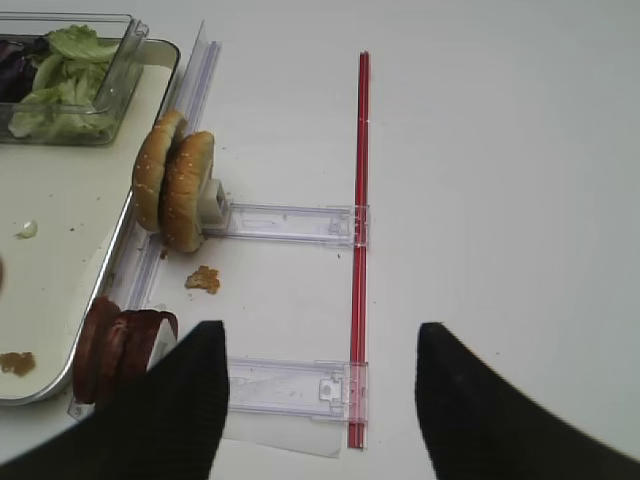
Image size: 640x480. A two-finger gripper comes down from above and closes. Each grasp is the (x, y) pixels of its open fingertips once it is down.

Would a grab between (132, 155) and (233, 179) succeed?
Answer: Yes

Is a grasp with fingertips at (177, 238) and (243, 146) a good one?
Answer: No

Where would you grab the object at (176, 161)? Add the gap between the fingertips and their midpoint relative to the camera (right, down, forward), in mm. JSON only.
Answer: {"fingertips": [[131, 161], [228, 200]], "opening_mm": 82, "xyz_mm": [-102, -31, 347]}

